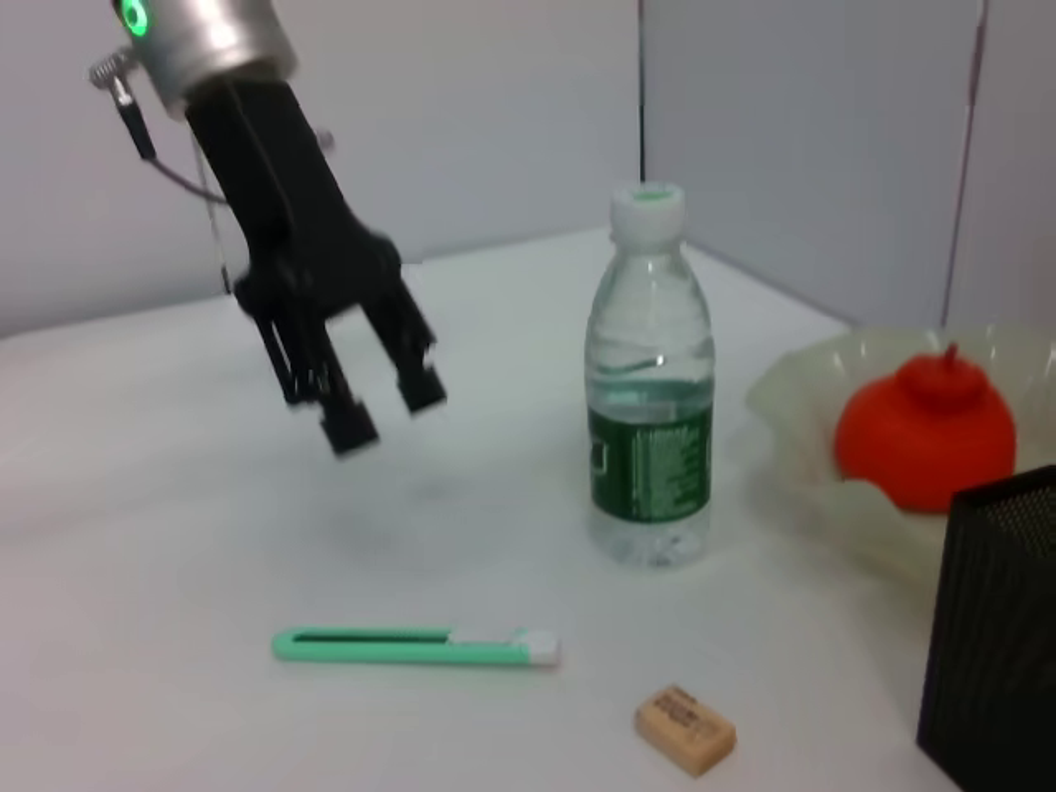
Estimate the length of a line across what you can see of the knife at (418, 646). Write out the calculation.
Physical size ≈ 12.7 cm
Opposite edges: (273, 643), (558, 650)
Size in pixels = √((558 - 273)² + (650 - 643)²) = 285 px
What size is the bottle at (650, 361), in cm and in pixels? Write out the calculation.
Physical size ≈ 18.0 cm
Opposite edges: (650, 183), (650, 566)
Size in pixels = 566 - 183 = 383 px
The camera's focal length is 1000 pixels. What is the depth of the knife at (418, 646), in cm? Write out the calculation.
Distance from the camera = focal length · physical size / size in pixels = 1000 · 12.7 / 285 = 44.6 cm
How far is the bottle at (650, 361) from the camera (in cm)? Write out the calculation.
Distance from the camera = focal length · physical size / size in pixels = 1000 · 18.0 / 383 = 47.0 cm
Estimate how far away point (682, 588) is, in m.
0.47
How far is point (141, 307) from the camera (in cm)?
86.2
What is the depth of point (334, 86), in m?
0.84
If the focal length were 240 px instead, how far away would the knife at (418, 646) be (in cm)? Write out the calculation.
Distance from the camera = focal length · physical size / size in pixels = 240 · 12.7 / 285 = 10.7 cm
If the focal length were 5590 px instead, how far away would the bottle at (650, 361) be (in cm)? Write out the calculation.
Distance from the camera = focal length · physical size / size in pixels = 5590 · 18.0 / 383 = 262.7 cm
